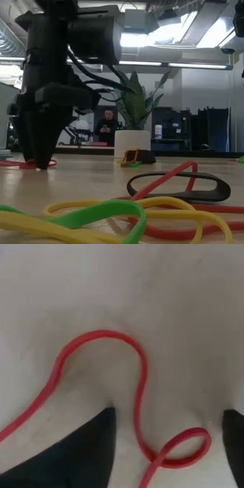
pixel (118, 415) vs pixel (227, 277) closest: pixel (227, 277)
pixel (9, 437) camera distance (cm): 10.1
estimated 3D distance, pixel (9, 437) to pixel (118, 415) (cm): 4.4
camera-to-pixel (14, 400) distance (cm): 9.5
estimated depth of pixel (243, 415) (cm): 8.6
